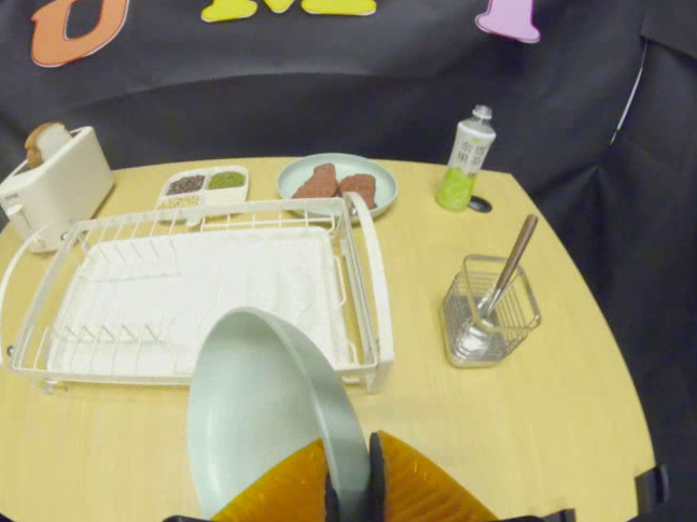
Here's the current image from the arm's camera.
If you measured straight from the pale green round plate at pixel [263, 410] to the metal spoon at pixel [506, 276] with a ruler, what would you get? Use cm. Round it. Roughly 27 cm in a straight line.
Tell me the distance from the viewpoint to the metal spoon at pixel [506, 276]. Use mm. Roughly 334 mm from the viewpoint.
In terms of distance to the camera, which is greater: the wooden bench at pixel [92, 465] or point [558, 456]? I think point [558, 456].
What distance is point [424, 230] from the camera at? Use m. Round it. 0.55 m from the camera.
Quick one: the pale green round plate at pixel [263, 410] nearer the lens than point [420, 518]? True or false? False
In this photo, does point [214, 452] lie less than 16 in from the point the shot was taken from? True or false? True
